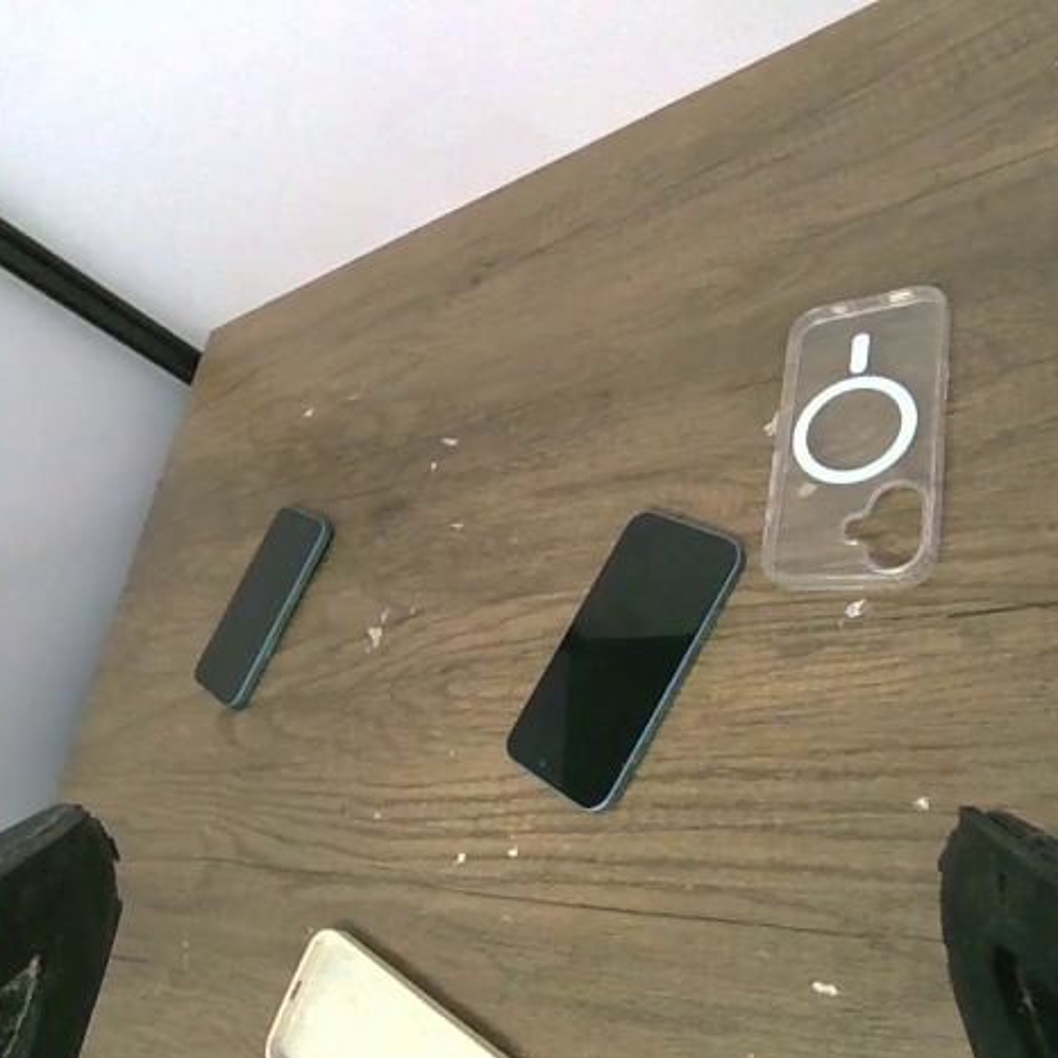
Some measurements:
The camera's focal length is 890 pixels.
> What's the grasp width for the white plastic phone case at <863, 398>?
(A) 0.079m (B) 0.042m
(A) 0.079m
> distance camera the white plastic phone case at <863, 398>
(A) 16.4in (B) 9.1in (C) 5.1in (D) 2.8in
(A) 16.4in
